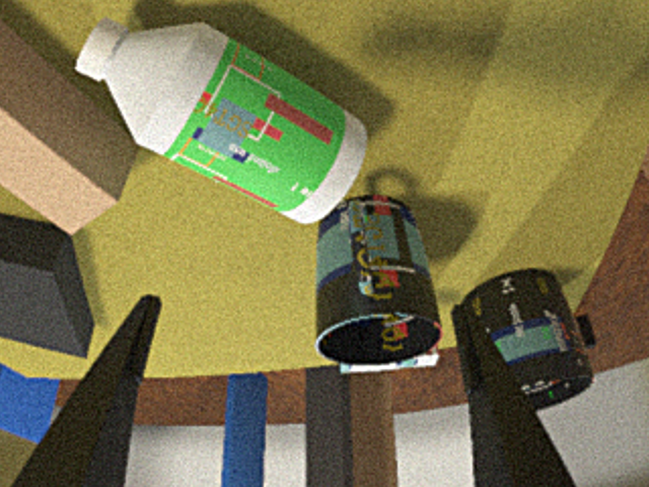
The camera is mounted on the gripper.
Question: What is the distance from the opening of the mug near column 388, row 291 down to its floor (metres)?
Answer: 0.093 meters

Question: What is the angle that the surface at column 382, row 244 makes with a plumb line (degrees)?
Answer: 2°

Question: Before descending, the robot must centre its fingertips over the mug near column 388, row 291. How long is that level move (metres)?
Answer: 0.162 meters

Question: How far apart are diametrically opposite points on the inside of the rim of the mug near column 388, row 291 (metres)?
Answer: 0.086 meters

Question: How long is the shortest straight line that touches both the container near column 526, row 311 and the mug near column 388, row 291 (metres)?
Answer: 0.111 meters

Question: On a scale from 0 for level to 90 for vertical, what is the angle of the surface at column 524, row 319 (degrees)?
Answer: 87°

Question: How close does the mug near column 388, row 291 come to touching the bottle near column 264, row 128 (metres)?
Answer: 0.030 meters

